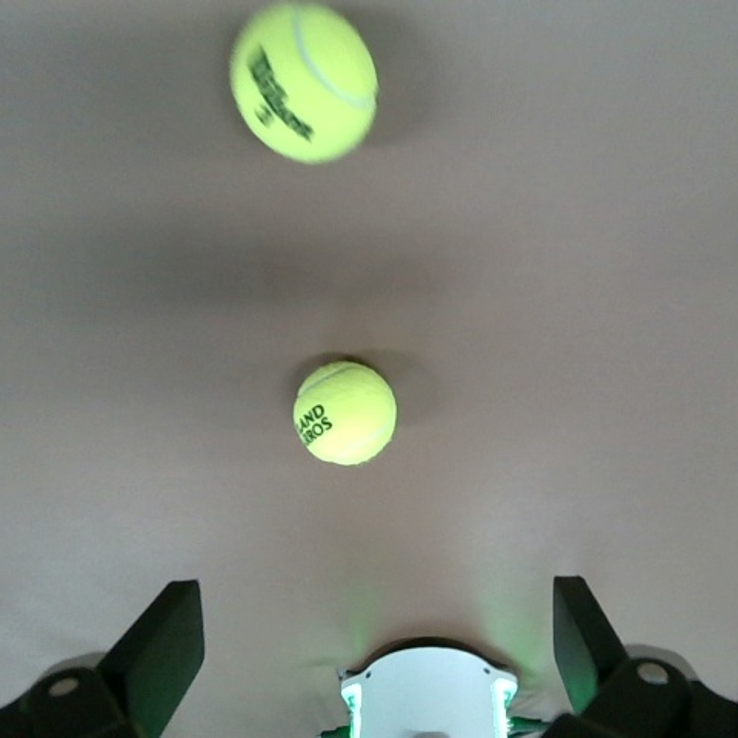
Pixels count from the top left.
Input: how should u move the fingers to reach the tennis ball seen at (302, 73) (side, height, depth)
(in inches) A rough figure will do.
Output: Left 2 in, up 7 in, forward 5 in
